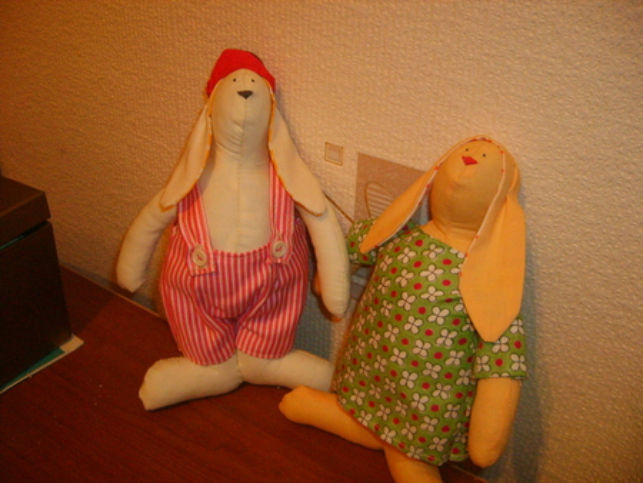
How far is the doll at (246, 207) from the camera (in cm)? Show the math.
Edges: (223, 50), (258, 384)
True span ≈ 29.7 cm
Span in pixels = √((258 - 223)² + (384 - 50)²) = 336 px
Focal length ≈ 650 px
Distance from the camera = focal length × true span / span in pixels = 650 × 29.7 / 336 = 57.5 cm
